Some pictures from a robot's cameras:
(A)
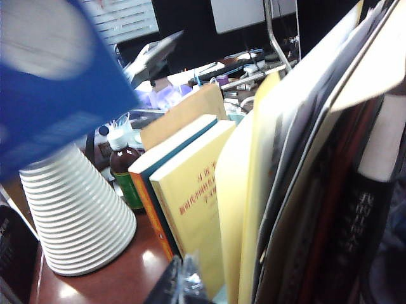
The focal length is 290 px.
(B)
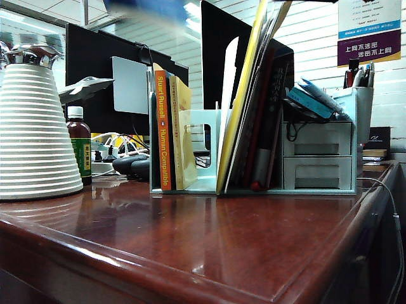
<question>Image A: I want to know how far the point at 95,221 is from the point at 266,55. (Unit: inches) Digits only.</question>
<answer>34.4</answer>
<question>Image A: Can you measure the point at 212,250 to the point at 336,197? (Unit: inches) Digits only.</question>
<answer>8.0</answer>
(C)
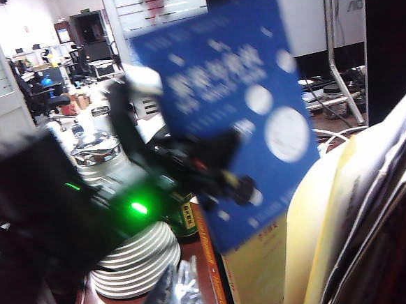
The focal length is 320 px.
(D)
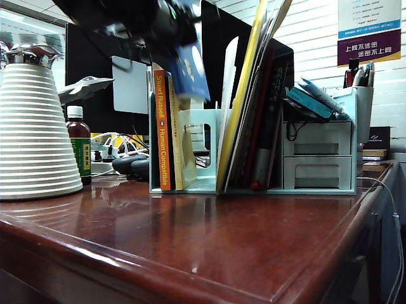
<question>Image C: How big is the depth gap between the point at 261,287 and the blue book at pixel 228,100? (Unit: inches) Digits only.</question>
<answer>3.8</answer>
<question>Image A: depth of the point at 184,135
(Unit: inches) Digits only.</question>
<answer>13.5</answer>
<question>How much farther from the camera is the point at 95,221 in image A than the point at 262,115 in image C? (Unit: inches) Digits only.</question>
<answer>6.6</answer>
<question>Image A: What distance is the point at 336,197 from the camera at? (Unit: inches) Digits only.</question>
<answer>8.4</answer>
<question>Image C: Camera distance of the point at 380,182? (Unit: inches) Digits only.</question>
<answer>6.6</answer>
